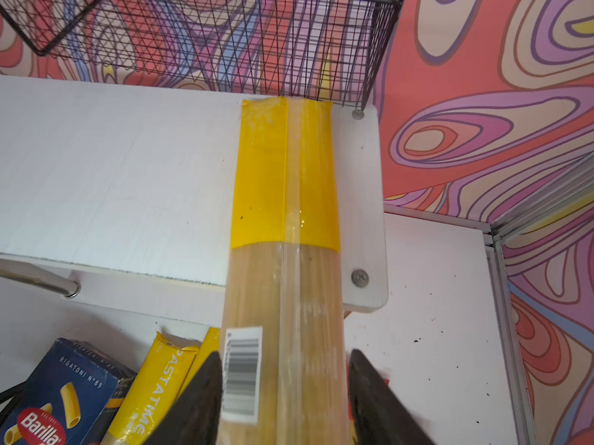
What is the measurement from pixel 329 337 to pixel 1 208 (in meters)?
0.289

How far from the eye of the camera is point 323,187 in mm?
185

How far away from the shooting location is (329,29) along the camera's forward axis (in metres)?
0.371

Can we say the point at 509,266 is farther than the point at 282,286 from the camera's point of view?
Yes

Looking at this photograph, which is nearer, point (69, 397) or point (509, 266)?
point (69, 397)

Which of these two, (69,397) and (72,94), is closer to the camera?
(72,94)

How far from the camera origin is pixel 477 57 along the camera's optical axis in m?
0.363

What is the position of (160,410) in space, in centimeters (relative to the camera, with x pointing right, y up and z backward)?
(-22.9, -29.6, -40.4)

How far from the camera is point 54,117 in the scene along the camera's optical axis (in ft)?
0.816

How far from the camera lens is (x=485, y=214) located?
0.618 m

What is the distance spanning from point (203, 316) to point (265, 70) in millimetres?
420

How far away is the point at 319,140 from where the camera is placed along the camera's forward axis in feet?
0.681

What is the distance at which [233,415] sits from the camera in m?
0.118

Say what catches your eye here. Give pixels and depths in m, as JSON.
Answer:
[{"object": "shelf", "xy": [92, 173], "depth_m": 0.218}]

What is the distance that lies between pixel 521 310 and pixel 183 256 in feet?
2.237

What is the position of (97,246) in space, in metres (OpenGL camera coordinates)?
(-0.157, -0.018, -0.186)

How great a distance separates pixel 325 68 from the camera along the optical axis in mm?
413

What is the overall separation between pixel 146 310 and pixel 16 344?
293 millimetres
